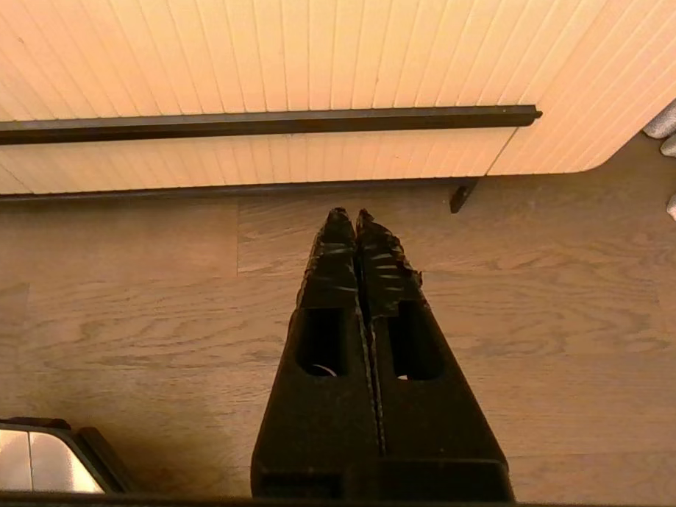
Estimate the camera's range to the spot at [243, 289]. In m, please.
0.700
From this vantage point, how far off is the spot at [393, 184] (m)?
0.757
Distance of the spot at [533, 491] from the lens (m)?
0.615
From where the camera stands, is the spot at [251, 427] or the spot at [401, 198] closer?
spot at [251, 427]
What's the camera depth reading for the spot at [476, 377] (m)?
0.667
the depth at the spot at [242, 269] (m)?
0.711
